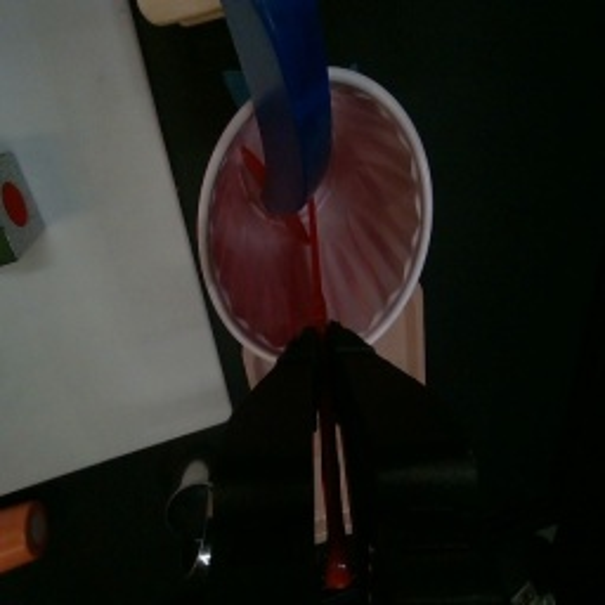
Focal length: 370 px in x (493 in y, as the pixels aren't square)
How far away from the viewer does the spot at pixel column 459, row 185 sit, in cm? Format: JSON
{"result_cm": 29.0}
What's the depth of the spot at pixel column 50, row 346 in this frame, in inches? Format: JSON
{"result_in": 10.7}
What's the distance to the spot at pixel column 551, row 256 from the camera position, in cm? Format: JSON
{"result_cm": 33.4}
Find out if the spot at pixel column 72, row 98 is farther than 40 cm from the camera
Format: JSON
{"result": false}
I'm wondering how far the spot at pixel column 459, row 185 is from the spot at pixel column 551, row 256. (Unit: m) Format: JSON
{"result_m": 0.119}
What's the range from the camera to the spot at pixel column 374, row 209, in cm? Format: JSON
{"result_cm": 19.3}
